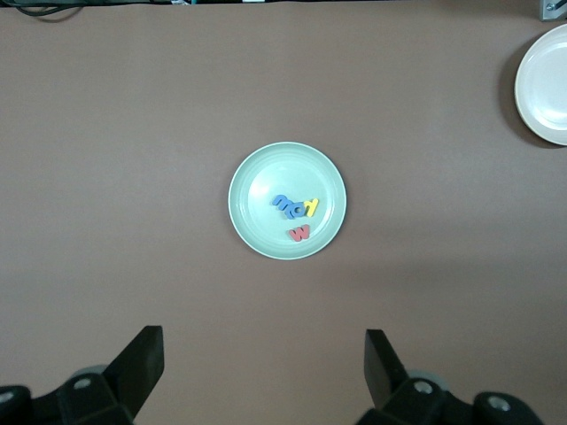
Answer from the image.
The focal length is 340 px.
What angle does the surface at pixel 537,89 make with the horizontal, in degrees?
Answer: 6
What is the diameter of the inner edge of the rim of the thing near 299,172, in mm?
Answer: 188
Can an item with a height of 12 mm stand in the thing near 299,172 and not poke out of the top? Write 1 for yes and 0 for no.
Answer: 1
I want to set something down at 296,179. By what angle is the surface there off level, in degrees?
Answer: 1
